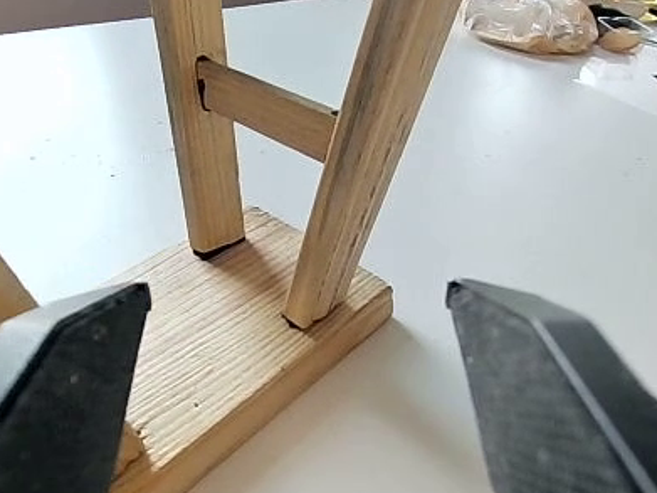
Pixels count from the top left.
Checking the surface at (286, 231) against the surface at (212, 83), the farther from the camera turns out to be the surface at (286, 231).
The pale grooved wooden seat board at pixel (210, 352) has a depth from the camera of 24.9 cm.
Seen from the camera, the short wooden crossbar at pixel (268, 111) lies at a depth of 23.3 cm.
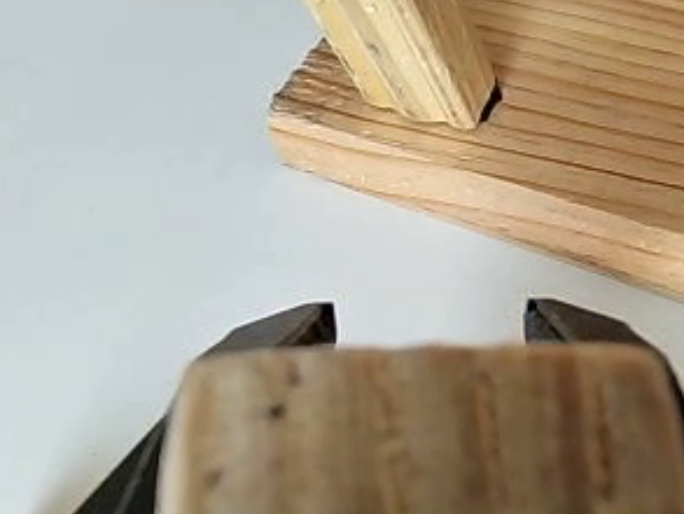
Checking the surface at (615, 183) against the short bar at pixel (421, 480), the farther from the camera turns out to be the surface at (615, 183).
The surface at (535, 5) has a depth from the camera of 20.9 cm.
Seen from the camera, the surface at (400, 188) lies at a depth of 20.3 cm.
